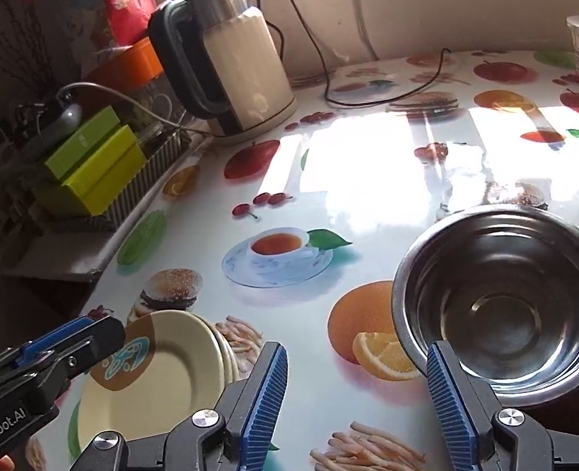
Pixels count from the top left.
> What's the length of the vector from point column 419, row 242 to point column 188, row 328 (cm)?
17.0 centimetres
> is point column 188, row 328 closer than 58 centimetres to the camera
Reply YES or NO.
YES
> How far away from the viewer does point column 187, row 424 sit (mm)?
75 millimetres
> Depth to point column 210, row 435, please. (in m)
0.071 metres
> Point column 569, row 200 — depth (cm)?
21.3 centimetres
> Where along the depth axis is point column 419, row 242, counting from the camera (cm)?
19.9 centimetres
